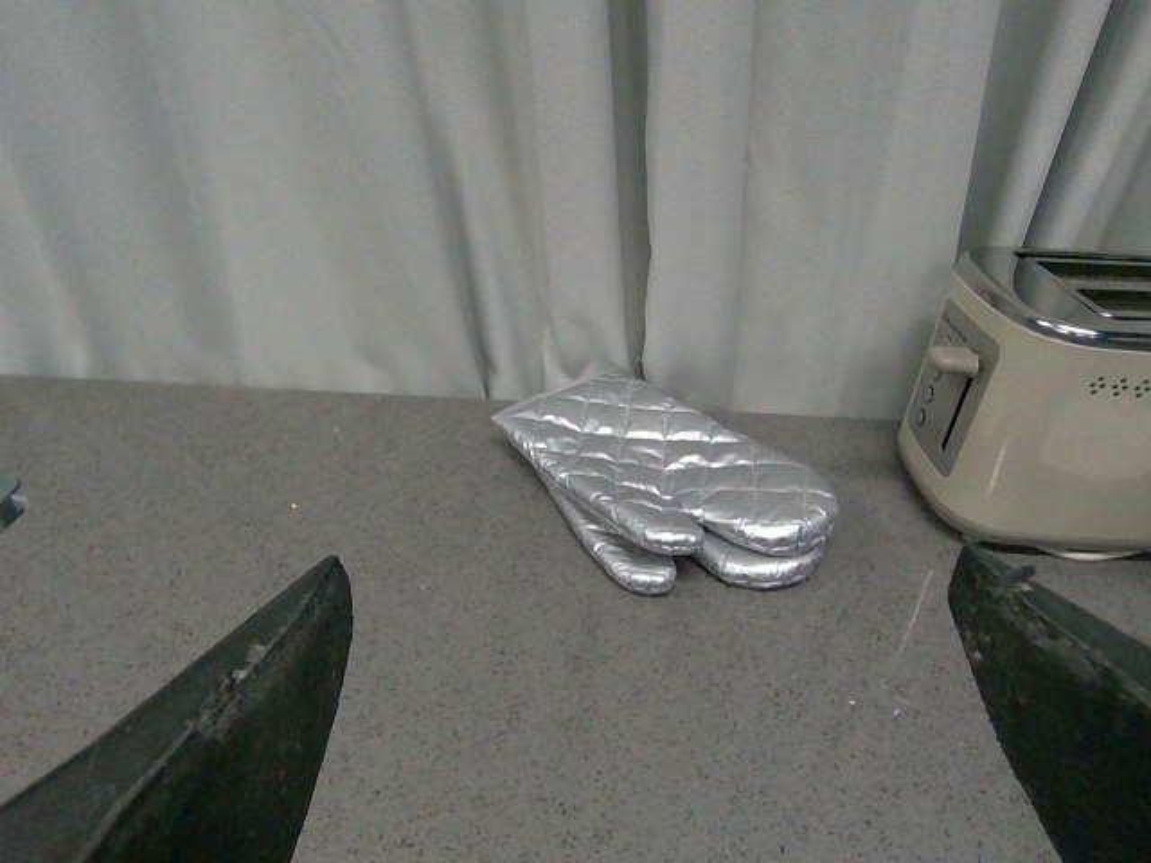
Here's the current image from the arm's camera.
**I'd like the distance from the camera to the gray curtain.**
59.4 cm

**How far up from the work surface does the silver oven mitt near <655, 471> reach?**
4.8 cm

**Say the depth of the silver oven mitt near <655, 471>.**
56.2 cm

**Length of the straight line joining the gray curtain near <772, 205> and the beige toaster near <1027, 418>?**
25.7 cm

